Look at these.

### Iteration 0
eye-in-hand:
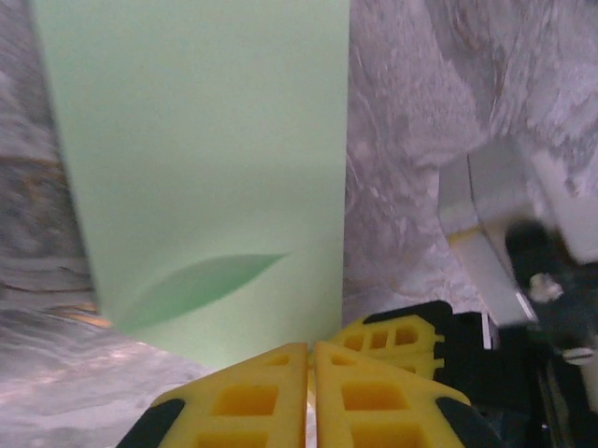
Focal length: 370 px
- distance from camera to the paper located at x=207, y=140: 11.7 centimetres
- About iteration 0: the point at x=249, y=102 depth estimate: 12.4 centimetres
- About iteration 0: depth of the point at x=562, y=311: 8.2 centimetres

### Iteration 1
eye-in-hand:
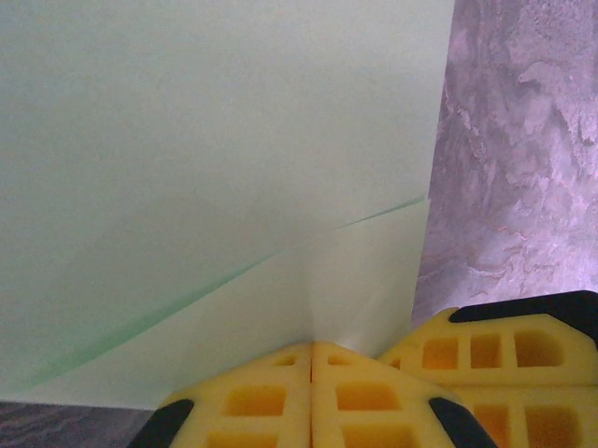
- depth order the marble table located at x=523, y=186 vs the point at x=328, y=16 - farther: the marble table located at x=523, y=186
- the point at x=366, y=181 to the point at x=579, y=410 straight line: 6.3 centimetres

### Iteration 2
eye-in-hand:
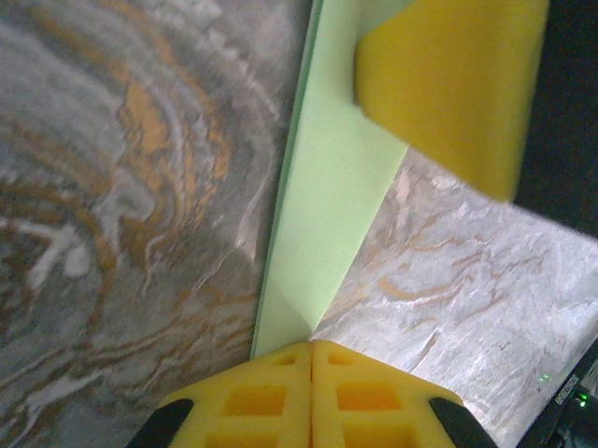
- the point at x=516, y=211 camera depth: 15.2 centimetres
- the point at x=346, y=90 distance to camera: 7.5 centimetres
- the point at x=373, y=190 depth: 9.0 centimetres
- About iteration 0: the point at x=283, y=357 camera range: 8.1 centimetres
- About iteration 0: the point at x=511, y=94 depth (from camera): 24.4 centimetres
